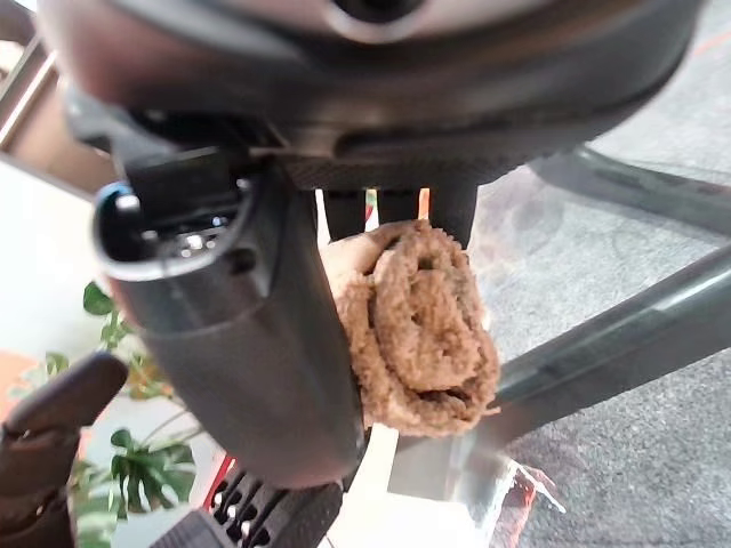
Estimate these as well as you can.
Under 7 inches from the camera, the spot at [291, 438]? Yes
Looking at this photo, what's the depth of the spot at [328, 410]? 3.2 inches
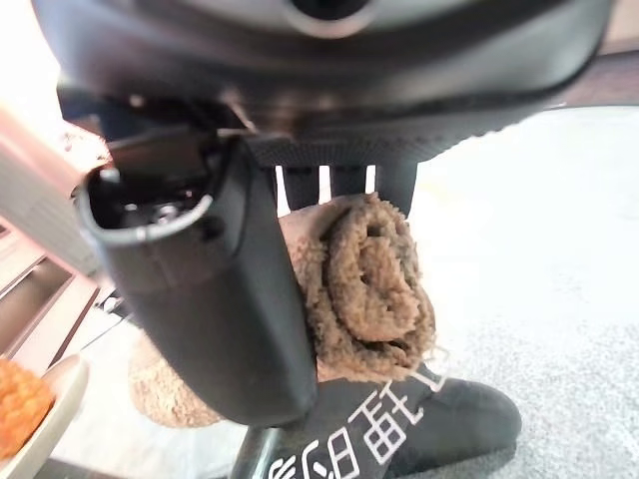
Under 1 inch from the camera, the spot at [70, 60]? No
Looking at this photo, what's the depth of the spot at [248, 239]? 2.4 inches
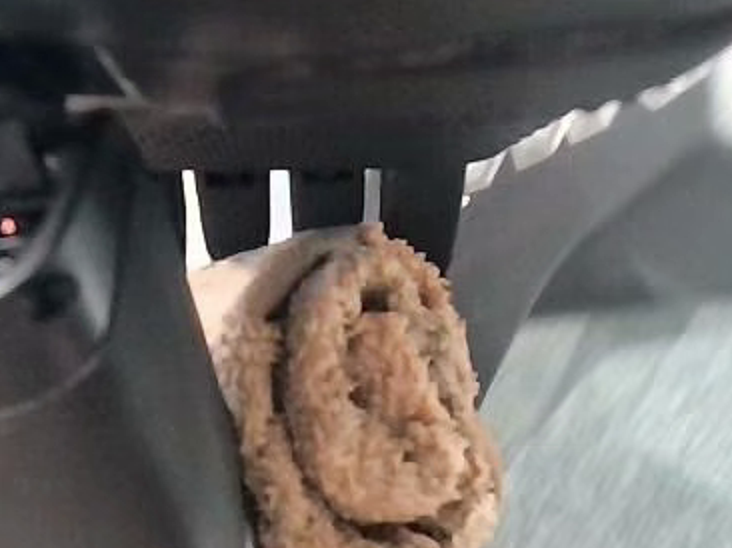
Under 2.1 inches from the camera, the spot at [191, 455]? No
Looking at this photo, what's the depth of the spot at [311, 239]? 3.8 inches
